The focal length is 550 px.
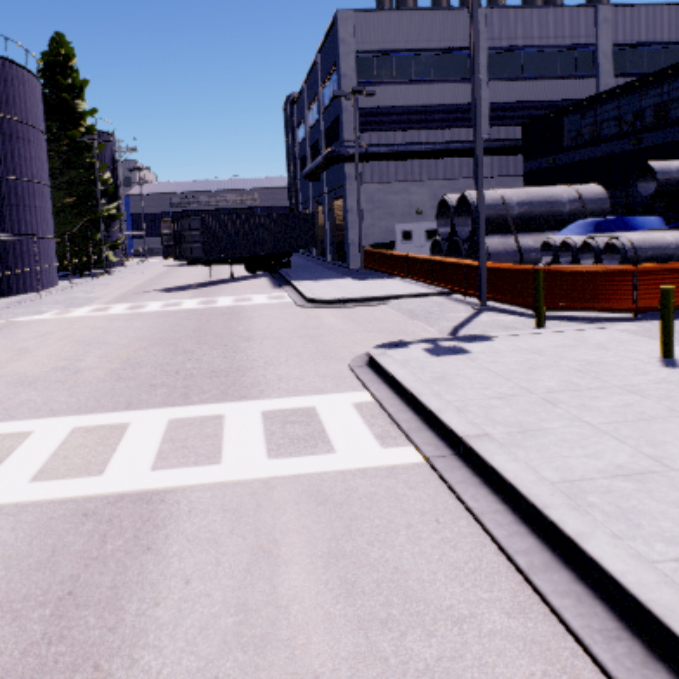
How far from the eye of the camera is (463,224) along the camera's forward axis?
76.2 feet

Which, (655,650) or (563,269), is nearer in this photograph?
(655,650)

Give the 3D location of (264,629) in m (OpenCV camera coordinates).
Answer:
(-0.55, 1.98, 4.12)

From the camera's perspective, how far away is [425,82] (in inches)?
1261

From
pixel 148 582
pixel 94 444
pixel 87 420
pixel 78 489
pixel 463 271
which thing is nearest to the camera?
pixel 148 582

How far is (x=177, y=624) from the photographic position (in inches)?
164

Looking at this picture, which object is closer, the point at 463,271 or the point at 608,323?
the point at 608,323

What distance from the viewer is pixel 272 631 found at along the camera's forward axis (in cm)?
410

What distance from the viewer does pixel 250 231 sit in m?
31.1

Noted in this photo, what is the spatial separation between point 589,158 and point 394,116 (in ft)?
37.9

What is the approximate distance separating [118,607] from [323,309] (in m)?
14.8

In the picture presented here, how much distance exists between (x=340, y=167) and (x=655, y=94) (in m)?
17.6

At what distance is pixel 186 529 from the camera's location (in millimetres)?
5397

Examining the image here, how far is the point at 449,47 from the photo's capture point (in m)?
31.9

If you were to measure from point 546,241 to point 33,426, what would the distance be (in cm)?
1696

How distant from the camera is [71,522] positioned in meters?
5.55

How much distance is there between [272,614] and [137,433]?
14.3 ft

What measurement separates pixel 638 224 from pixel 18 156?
93.2ft

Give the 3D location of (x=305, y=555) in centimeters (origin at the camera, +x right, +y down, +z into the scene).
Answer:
(-32, 179, 497)

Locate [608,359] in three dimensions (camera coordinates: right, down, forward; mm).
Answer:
(4493, 245, 9926)

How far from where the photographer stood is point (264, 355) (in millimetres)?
12306

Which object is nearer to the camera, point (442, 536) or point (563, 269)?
point (442, 536)

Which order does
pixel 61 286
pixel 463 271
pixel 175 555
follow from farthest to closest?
1. pixel 61 286
2. pixel 463 271
3. pixel 175 555
